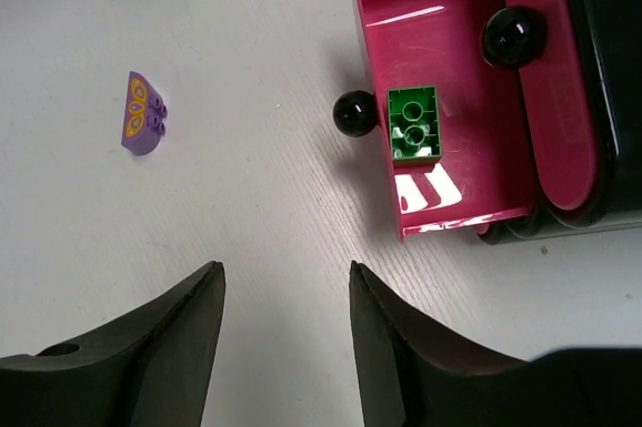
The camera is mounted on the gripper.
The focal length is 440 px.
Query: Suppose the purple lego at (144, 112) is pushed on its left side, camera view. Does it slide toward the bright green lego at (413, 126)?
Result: yes
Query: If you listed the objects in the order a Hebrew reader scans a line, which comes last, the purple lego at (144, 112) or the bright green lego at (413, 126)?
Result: the purple lego
